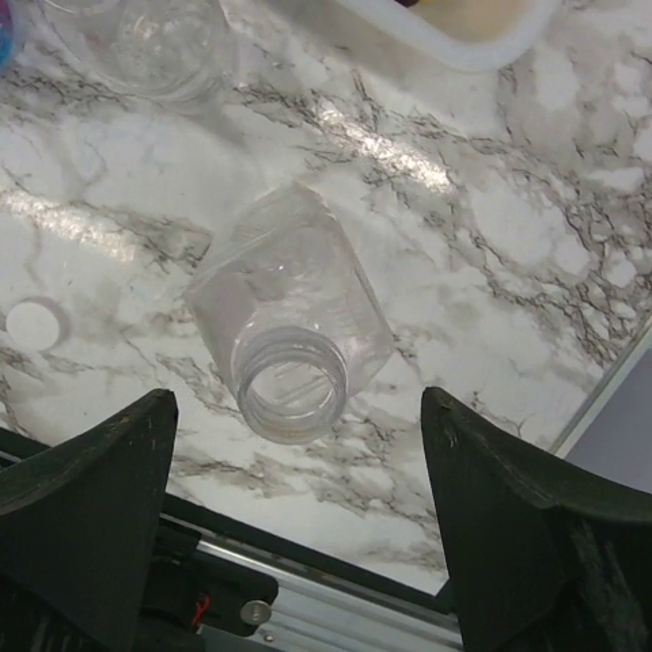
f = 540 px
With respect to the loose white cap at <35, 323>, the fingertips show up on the right side of the frame.
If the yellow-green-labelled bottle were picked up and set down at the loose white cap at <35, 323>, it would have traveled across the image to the left.
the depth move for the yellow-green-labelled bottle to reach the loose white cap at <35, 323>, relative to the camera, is farther
